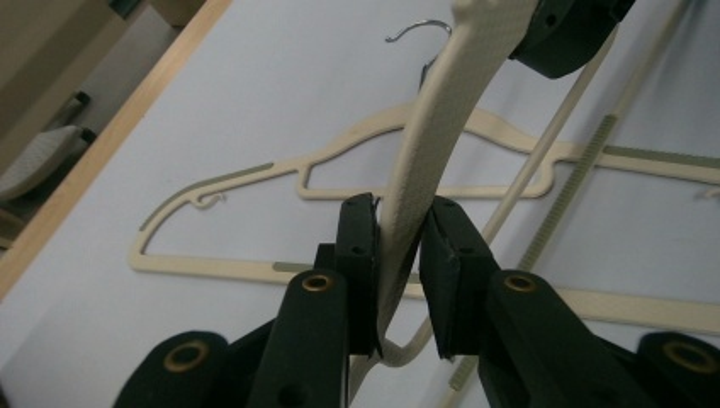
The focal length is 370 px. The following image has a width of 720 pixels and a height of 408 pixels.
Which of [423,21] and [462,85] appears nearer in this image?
[462,85]

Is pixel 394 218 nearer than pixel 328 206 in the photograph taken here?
Yes

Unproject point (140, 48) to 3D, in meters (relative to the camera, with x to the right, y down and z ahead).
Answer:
(-1.105, -0.779, 1.832)

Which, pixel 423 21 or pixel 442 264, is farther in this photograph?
pixel 423 21

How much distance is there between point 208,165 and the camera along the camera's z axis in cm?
29.6

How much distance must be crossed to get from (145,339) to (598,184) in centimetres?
28.3

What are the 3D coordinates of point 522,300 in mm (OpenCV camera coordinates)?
(28, 17, 64)

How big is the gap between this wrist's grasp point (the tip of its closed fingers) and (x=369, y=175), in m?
0.123

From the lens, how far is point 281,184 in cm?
25.9

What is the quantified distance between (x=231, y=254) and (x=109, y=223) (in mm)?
141

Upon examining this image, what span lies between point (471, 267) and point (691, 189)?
0.159 metres

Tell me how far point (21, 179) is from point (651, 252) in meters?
1.932

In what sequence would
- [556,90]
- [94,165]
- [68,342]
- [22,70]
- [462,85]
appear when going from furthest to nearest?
[22,70], [94,165], [68,342], [556,90], [462,85]

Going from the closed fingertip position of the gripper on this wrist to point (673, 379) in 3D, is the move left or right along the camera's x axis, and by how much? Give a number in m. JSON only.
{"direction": "right", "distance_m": 0.035}

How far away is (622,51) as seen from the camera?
0.209 meters

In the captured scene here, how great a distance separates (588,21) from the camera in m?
0.101

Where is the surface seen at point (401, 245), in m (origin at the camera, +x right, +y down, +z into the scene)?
(0.010, 0.010, 0.090)

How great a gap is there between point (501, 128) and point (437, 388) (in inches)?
5.64

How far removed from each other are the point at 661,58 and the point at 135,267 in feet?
1.183

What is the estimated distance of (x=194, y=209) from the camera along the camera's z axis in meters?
0.279

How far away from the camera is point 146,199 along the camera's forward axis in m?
0.305

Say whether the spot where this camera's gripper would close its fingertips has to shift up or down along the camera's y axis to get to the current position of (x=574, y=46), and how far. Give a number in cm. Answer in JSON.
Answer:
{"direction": "up", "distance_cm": 5.3}

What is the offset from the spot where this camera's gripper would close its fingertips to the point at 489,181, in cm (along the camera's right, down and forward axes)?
(6.2, -2.0, 8.9)

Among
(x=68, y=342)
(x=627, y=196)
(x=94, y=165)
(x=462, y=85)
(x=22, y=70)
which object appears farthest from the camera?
(x=22, y=70)

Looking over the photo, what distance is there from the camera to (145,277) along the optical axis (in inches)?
10.45

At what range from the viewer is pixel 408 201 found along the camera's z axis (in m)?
0.083

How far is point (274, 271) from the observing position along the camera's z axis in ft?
0.736
